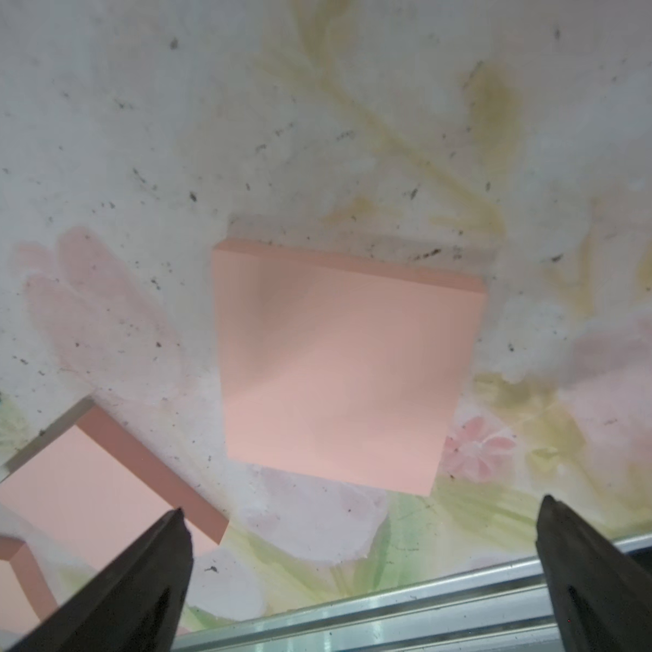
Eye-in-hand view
end effector move to the salmon-pink square paper sticky note located at <342, 367> (L/R, U/D, F/B): 0.01 m left, 0.03 m up, 0.03 m forward
